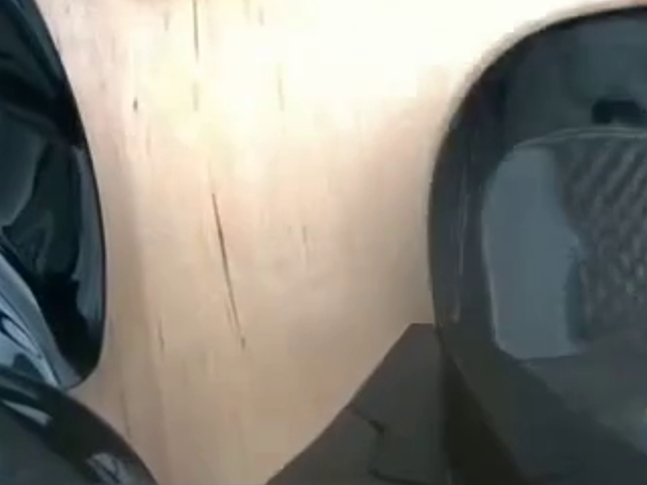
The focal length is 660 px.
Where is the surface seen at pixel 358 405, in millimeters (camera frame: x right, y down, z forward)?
(4, 18, 74)

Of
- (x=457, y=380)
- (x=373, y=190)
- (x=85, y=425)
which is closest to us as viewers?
(x=457, y=380)

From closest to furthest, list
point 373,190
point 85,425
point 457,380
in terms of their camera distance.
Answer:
point 457,380 → point 85,425 → point 373,190

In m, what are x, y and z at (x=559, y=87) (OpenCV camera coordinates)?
(0.041, -0.027, 0.111)

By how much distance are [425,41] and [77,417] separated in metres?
0.10

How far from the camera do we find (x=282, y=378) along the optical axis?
12.3 centimetres

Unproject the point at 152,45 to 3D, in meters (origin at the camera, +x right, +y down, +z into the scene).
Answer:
(-0.030, -0.035, 0.120)

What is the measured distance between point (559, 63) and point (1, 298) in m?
0.10

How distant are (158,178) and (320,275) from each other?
34mm

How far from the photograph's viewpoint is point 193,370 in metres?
0.12

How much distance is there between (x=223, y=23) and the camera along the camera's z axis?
0.403 feet

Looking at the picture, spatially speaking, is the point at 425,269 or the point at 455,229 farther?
the point at 425,269

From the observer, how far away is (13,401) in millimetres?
100

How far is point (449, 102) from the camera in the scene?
134mm

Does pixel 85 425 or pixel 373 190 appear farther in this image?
pixel 373 190

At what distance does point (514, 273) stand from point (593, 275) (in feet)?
0.04

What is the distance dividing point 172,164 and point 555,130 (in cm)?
6.7

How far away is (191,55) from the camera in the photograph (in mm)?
121

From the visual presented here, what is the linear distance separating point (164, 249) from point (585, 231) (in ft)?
0.24

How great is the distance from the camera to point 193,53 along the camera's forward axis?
121 mm

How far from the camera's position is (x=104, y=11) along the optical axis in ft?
0.39

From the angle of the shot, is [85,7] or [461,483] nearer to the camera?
[461,483]

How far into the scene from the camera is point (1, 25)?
0.11 m
